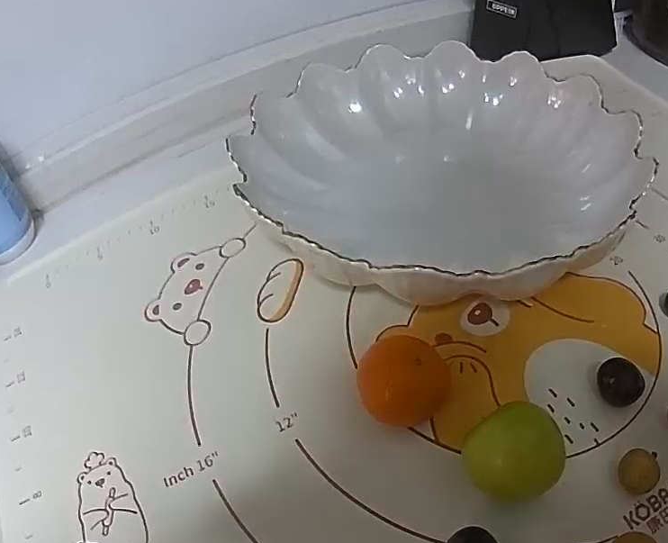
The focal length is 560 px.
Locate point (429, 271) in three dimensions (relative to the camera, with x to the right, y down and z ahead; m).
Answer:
(0.045, -0.001, 0.257)

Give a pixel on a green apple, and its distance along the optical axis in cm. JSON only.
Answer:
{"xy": [514, 451], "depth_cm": 21.9}

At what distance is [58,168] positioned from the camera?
0.481 meters

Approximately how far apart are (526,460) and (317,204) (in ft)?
0.791

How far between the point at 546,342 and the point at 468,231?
0.098 metres

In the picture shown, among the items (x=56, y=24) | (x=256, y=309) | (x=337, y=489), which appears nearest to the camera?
(x=337, y=489)

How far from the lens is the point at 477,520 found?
237 mm

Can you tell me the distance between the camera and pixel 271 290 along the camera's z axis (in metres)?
0.363

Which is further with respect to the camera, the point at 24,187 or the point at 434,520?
the point at 24,187

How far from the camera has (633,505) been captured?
0.228m

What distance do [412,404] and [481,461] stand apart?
46 mm

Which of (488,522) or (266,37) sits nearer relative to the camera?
(488,522)

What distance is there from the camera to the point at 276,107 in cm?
41.8

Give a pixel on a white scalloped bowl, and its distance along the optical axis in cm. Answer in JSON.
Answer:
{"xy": [437, 170], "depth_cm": 41.9}

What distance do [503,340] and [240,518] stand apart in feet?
0.583

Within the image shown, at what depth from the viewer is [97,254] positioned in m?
0.424

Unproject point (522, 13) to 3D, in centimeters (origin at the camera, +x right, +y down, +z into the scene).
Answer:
(18.7, -27.4, 50.4)

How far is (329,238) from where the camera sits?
0.371m

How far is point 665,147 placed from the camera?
44.0cm
